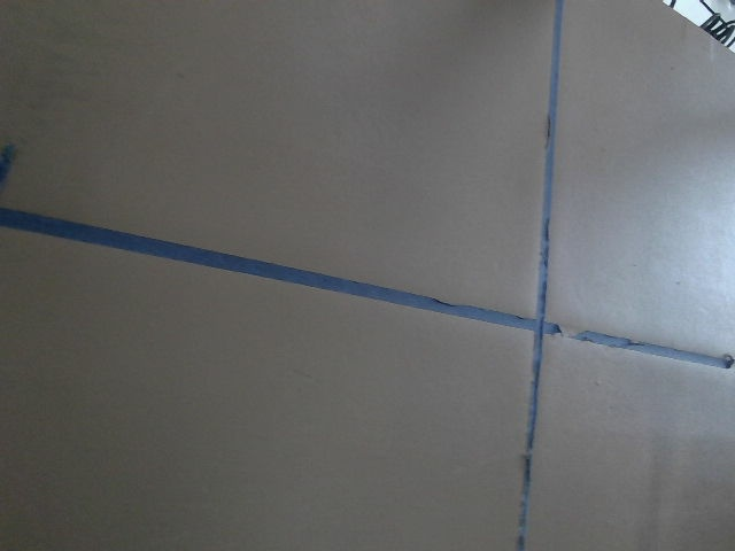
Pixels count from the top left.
For this image, determine the depth of the spot at pixel (472,83).
A: 959 mm
B: 2061 mm
C: 446 mm
=> C
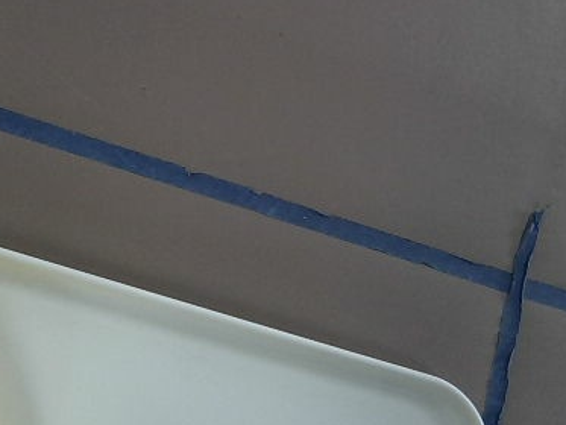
For this image, determine the depth of the spot at pixel (369,261).
A: 470 mm
B: 331 mm
C: 233 mm
=> B
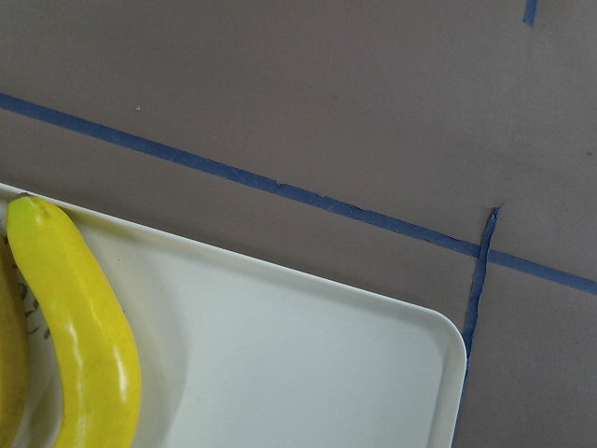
For this image, determine the depth of the spot at pixel (51,119).
A: 603 mm
B: 292 mm
=> B
